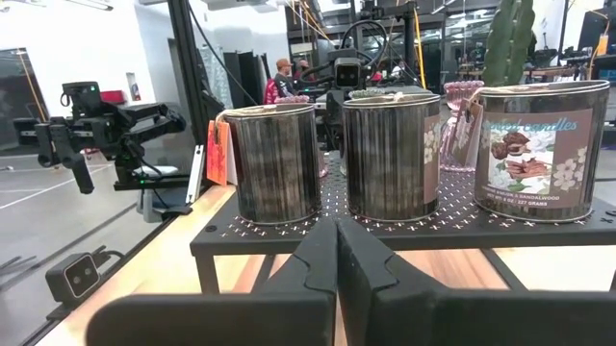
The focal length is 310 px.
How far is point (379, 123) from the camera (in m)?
0.218
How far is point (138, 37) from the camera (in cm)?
473.9
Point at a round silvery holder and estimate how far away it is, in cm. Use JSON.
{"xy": [542, 120], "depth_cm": 19.6}
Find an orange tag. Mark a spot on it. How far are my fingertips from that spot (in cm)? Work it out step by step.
Where the fingertips would meet: at (334, 228), depth ~ 10.9 cm
Orange tag: at (217, 135), depth ~ 24.8 cm
Ahead = object depth - fingertip depth = 24.8 - 10.9 = 13.9 cm
Right of the fingertips ~ -8.0 cm
Down from the fingertips ~ -5.0 cm
Distance = sqrt(ahead**2 + right**2 + down**2) = sqrt(13.9**2 + (-8.0)**2 + (-5.0)**2) = 16.8 cm
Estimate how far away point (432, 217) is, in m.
0.241
